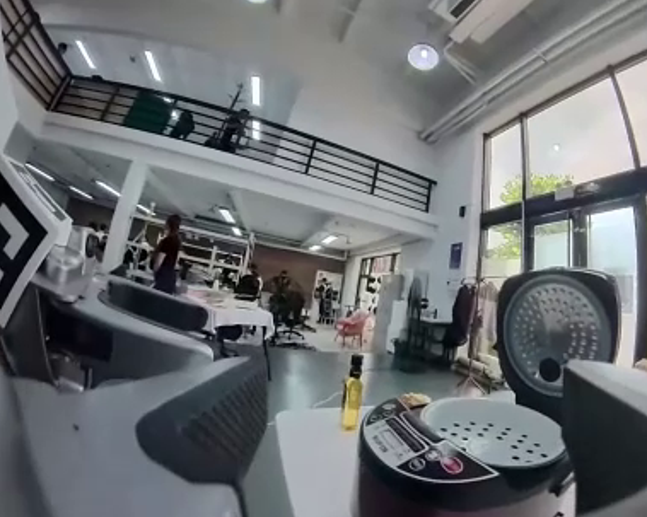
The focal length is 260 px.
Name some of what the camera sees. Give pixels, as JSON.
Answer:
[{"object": "tray", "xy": [494, 432]}, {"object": "cooker", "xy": [460, 483]}]

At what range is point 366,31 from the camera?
391.1 centimetres

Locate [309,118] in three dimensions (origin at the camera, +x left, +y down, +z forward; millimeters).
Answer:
(370, -2608, 4583)

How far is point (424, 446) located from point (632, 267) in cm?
318.4

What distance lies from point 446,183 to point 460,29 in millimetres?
2847

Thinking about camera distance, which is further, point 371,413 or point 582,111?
point 582,111

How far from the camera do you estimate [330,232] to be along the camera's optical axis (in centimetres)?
652.2

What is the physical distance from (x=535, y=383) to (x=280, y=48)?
6211mm

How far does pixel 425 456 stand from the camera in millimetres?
223

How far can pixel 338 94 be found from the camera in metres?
4.70

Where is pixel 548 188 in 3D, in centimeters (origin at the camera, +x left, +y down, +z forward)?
(-306.9, -97.8, 257.3)

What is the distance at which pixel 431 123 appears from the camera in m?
5.06

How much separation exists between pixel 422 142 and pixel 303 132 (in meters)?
2.64

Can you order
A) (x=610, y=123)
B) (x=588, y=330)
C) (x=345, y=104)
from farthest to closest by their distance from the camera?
(x=345, y=104) > (x=610, y=123) > (x=588, y=330)

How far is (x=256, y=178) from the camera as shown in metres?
4.04

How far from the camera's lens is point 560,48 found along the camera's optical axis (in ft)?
5.86

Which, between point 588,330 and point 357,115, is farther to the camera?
point 357,115

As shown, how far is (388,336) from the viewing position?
496.6cm
